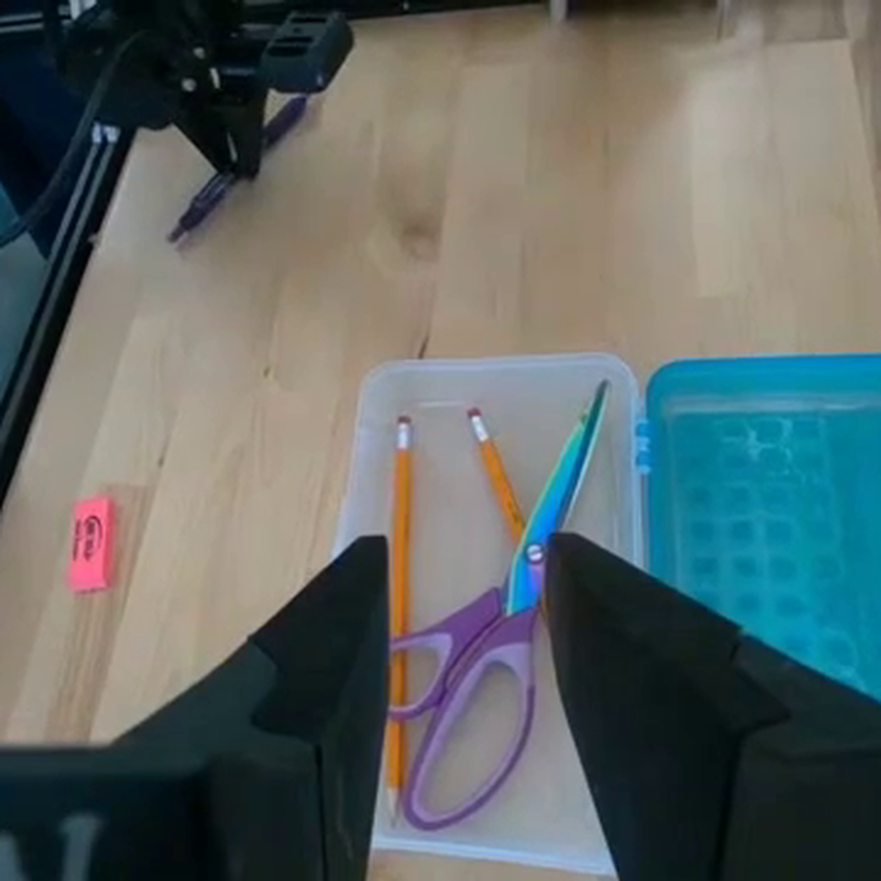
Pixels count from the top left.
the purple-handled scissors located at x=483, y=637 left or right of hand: Right
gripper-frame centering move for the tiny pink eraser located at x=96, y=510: 17.3 centimetres left, 12.9 centimetres down
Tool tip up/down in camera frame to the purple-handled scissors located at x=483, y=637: Down
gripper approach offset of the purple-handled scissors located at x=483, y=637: 19.9 centimetres
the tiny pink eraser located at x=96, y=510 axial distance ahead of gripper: 28.8 centimetres
